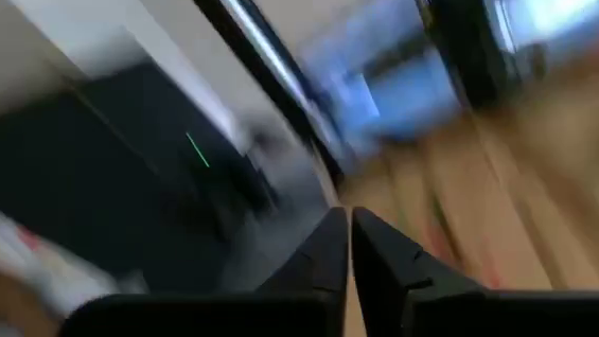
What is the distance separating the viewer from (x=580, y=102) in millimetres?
482

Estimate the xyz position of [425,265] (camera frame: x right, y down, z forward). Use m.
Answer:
(0.025, 0.019, 0.067)

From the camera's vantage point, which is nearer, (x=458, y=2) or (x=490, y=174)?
(x=490, y=174)

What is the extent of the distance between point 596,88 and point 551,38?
15.5 cm

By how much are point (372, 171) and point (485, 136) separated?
0.222m

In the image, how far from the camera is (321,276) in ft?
0.210

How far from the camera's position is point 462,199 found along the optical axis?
0.498 metres

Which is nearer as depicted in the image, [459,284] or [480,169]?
[459,284]

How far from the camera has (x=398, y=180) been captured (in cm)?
62.5

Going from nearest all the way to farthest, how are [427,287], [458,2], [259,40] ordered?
[427,287], [458,2], [259,40]

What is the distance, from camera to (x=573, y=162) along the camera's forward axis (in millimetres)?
422

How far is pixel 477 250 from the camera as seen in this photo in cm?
42.4

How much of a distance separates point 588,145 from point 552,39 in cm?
27.0

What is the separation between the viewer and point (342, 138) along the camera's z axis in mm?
778

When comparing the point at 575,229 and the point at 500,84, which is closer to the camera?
the point at 575,229

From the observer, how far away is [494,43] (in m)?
0.602

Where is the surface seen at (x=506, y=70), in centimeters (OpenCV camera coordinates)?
(38.9, -18.4, 61.8)

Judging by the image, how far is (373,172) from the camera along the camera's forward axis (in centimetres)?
69.5

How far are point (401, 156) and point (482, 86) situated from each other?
20.6 centimetres

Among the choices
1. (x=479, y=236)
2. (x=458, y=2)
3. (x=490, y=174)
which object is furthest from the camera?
(x=458, y=2)

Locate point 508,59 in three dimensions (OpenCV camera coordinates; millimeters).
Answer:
(388, -202, 610)

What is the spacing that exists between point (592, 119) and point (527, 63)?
203mm

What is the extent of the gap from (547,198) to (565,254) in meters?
0.083
